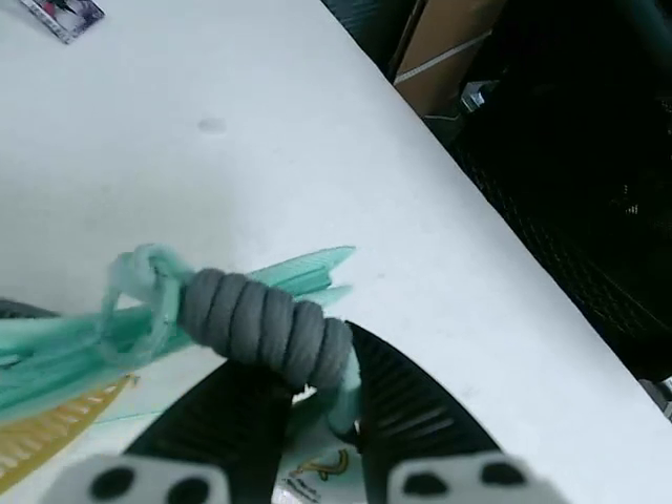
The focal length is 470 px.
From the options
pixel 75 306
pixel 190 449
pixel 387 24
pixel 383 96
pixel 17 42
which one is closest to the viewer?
pixel 190 449

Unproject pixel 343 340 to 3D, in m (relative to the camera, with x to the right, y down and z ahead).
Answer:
(-0.001, 0.021, 0.112)

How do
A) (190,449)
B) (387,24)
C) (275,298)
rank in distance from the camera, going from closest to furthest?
(190,449) → (275,298) → (387,24)

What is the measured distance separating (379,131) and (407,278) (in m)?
0.161

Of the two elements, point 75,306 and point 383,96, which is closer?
point 75,306

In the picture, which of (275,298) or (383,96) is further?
(383,96)

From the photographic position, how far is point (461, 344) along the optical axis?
41.1 cm

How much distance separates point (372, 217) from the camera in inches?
17.13

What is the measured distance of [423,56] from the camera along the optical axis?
1222mm

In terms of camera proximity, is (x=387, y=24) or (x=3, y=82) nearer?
(x=3, y=82)

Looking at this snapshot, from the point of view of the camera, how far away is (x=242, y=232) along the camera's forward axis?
1.261 ft

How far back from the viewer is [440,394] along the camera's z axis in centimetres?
10.3

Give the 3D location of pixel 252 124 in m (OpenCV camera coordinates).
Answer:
(-0.087, -0.117, 0.434)

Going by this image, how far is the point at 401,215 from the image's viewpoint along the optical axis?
44.8cm

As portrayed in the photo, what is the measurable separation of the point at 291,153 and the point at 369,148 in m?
0.082

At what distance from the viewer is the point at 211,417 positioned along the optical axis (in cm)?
9.5

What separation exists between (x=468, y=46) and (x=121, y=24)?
46.54 inches

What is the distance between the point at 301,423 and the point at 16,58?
16.61 inches

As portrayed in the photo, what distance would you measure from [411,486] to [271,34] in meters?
0.497

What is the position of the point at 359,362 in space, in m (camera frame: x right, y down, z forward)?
(0.003, 0.027, 0.116)

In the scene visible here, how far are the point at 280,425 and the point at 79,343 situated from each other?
0.057 m

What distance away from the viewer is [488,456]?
0.083 meters

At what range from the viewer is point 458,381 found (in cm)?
39.4
